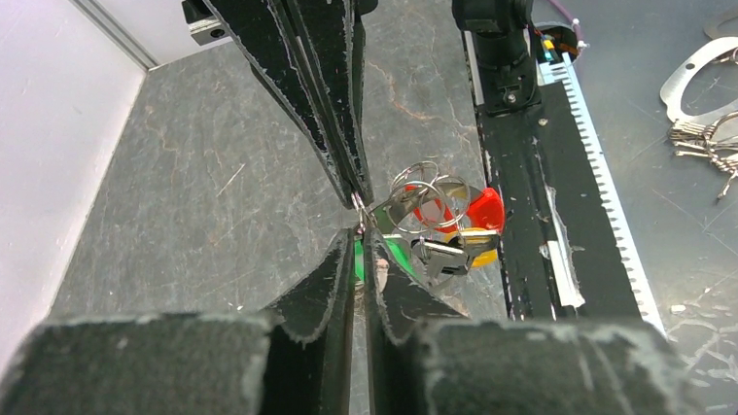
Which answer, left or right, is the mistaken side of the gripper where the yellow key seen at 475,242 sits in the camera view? Left.
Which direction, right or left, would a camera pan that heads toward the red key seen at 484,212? Right.
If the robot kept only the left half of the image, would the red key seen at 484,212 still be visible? No.
